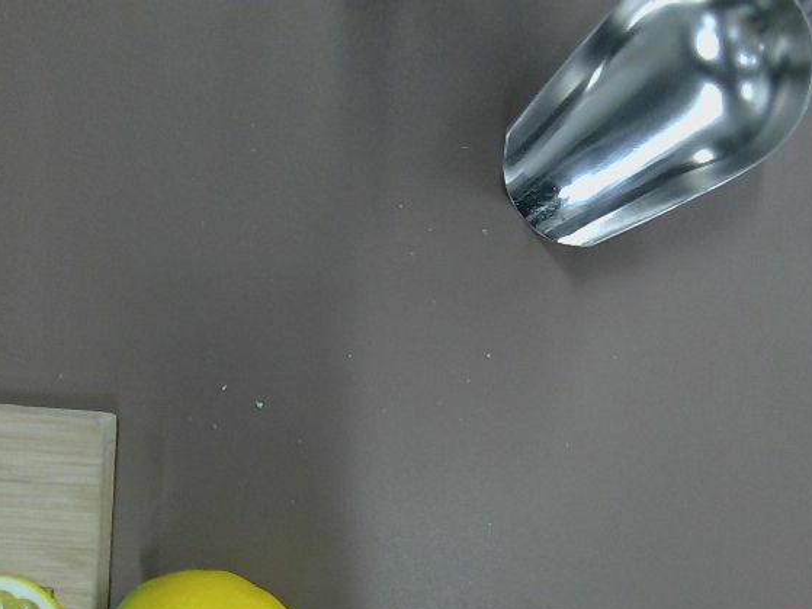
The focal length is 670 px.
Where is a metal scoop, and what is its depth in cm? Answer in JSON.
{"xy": [661, 118], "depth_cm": 31.6}
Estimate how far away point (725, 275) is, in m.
0.348
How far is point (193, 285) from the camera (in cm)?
33.9
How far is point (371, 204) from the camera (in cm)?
34.0
